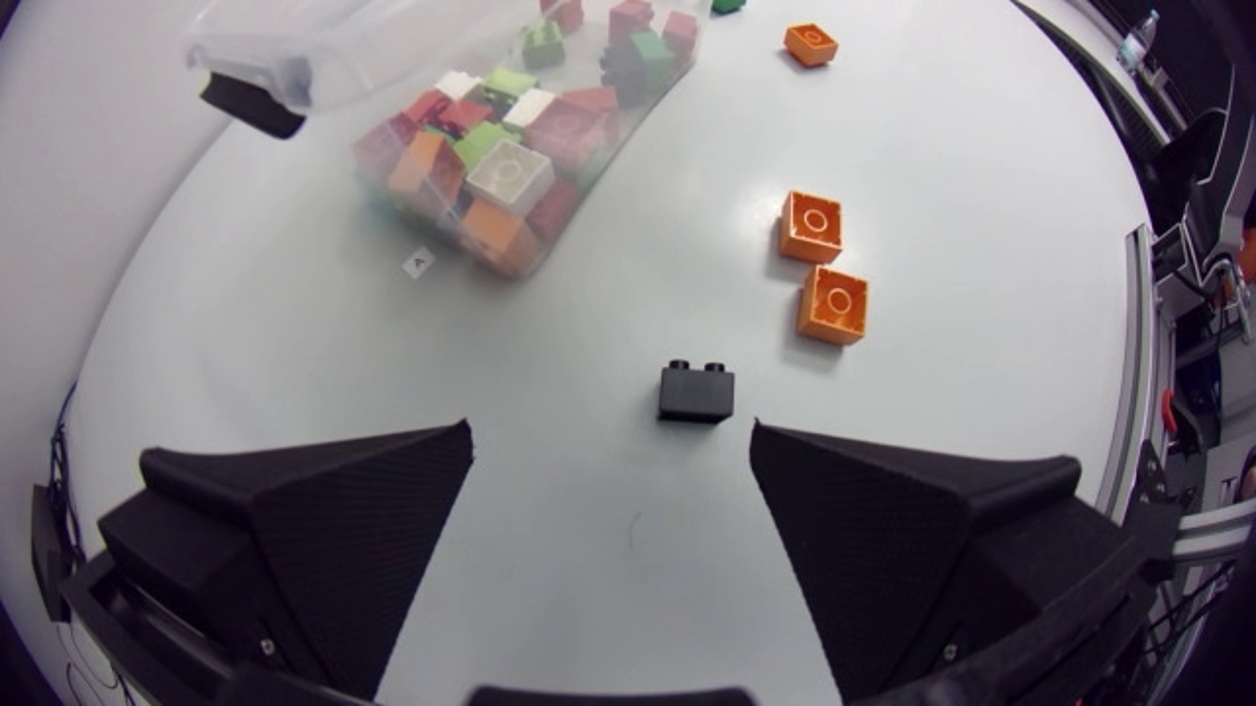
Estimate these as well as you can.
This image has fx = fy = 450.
What's the grasp width for the black brick? Use a full sentence.
Side to side, the width of the black brick is about 3.1 cm.

What depth would a depth sensor at the camera report for the black brick? Use a full sentence.
Seen from the camera, the black brick lies at a depth of 18.4 cm.

